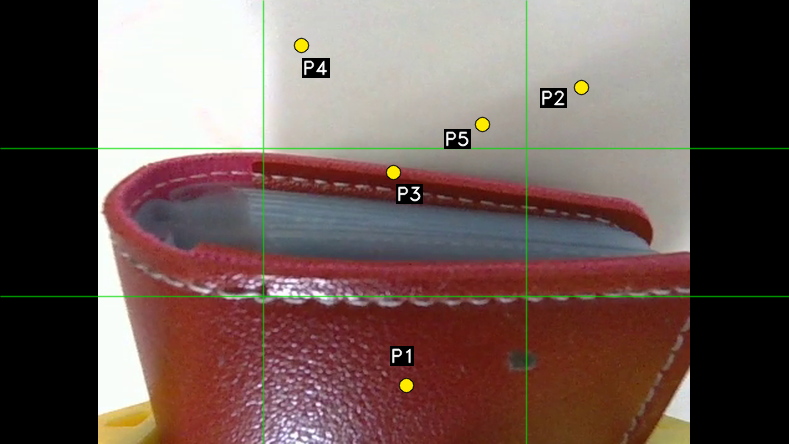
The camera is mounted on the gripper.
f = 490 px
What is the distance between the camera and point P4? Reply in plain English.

About 7.9 centimetres.

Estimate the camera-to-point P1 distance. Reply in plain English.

Around 5.1 centimetres.

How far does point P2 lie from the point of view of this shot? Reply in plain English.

Somewhere near 7.8 centimetres.

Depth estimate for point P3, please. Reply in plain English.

It's roughly 6.9 centimetres from the lens.

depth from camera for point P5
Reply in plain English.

I'd estimate 8.2 centimetres.

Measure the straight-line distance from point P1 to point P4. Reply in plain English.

Around 5.5 centimetres.

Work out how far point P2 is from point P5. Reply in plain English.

They're about 1.6 centimetres apart.

